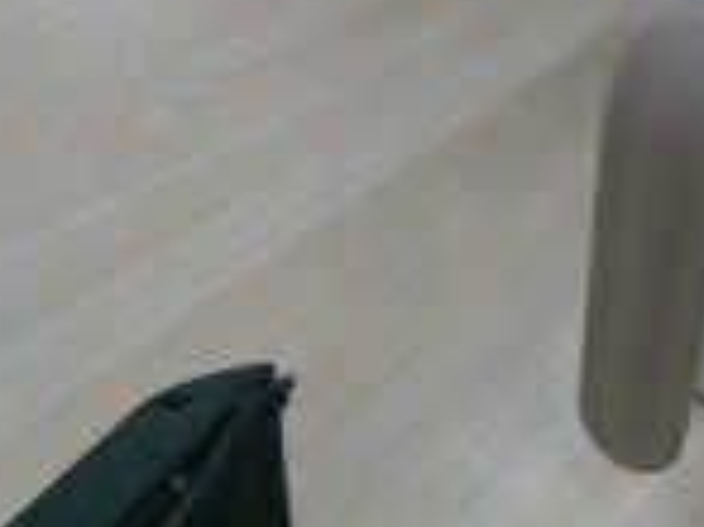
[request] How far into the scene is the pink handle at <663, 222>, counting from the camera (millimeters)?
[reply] 116 mm
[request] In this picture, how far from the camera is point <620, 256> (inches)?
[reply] 4.8 in
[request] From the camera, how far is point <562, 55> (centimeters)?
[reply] 26.7 cm
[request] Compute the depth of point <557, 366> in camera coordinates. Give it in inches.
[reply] 7.6 in
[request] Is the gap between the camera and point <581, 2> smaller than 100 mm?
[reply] no
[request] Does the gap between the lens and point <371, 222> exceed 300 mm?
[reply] no
